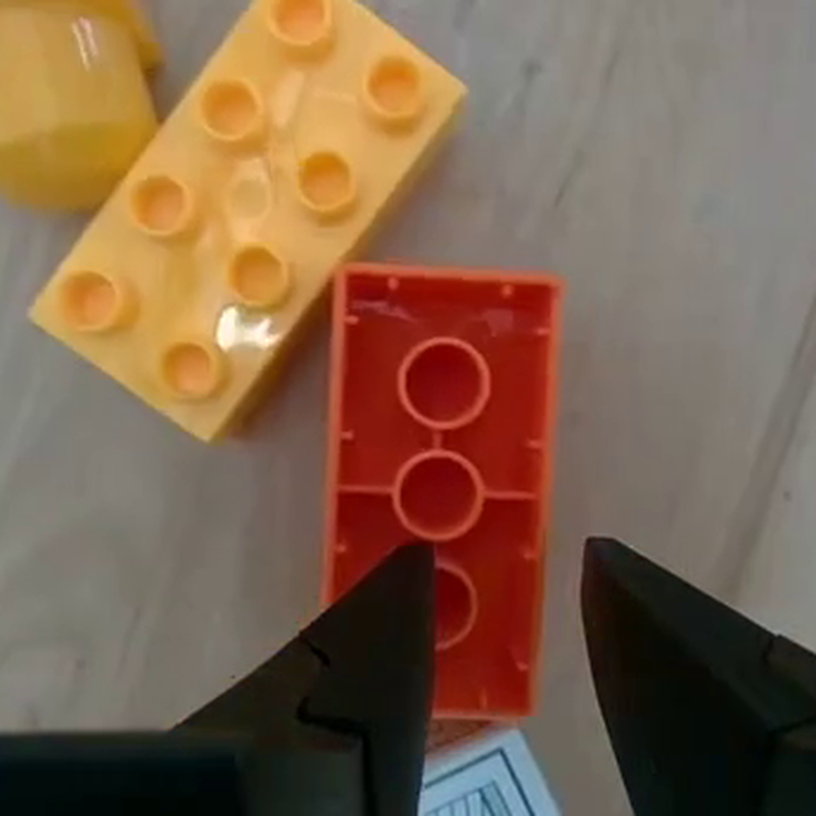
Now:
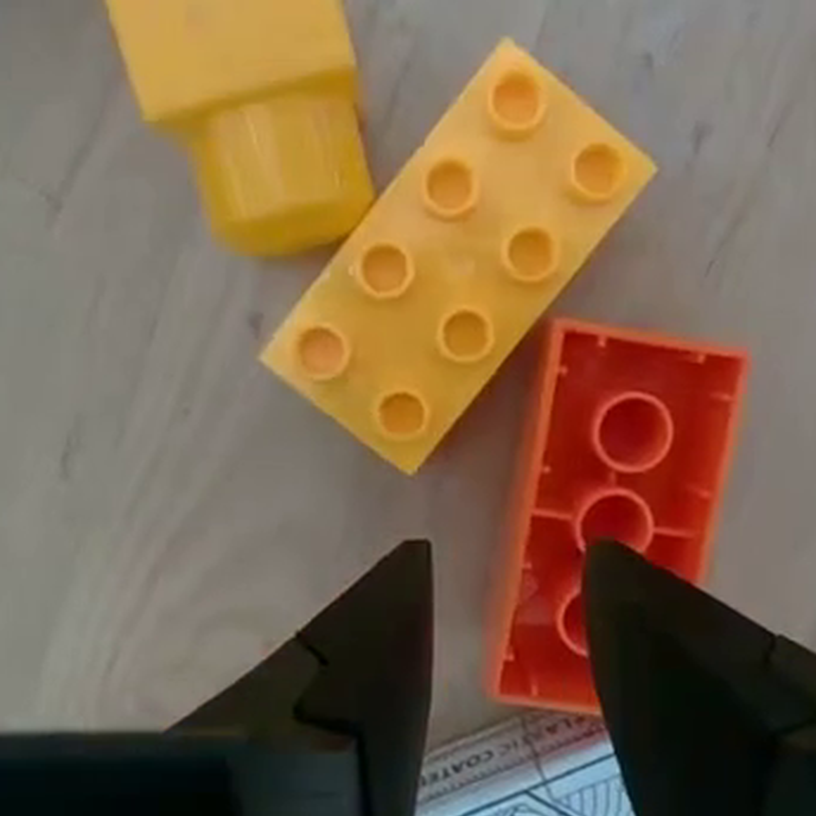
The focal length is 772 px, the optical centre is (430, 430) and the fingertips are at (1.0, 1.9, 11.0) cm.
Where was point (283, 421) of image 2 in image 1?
[87, 398]
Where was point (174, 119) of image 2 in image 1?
out of view
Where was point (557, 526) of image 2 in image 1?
[370, 499]
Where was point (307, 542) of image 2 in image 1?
[121, 538]
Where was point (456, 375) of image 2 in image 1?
[248, 322]
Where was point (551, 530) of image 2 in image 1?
[363, 504]
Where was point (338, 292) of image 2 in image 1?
[109, 233]
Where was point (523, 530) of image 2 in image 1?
[330, 506]
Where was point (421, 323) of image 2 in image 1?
[204, 264]
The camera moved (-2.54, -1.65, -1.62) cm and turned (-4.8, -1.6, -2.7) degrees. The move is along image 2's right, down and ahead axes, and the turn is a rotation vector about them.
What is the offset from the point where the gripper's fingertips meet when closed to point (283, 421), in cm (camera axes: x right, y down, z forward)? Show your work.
Match in image 1: (87, 398)
Lens distortion: small
Corrected for the turn = (87, 398) rotated by (4.8, 1.6, 2.7) degrees = (113, 318)
Shift in x = 113 - 283 = -170 px
Pixels from centre = 113 - 430 = -317 px
Depth = (focal length × move right - pixels from centre × move ahead) / shift = (772 × (-2.54) - (-317) × (-1.62)) / (-170) = (-1960.88 - 513.54) / (-170) = -2474.42 / (-170) = 14.6 cm
Right of the camera = (x - centre x) × depth / focal length = (283 - 430) × 14.6 / 772 = -2.8 cm
Down from the camera = (y - centre y) × depth / focal length = (421 - 430) × 14.6 / 772 = -0.2 cm
Offset = (right, down, depth) - fingertips = (-2.8, -0.2, 14.6) - (1.0, 1.9, 11.0) = (-3.8, -2.1, 3.6) cm
If I closed now, would that point be between the fingertips? no
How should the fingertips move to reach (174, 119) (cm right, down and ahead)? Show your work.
Match in image 1: out of view, so can't triangulate
Estimated depth ≈ 10.8 cm
Right of the camera = (x - centre x) × depth / focal length = (174 - 430) × 10.8 / 772 = -3.6 cm
Down from the camera = (y - centre y) × depth / focal length = (119 - 430) × 10.8 / 772 = -4.4 cm
Offset = (right, down, depth) - fingertips = (-3.6, -4.4, 10.8) - (1.0, 1.9, 11.0) = (-4.6, -6.3, -0.2) cm
If I closed now, would that point be between the fingertips? no
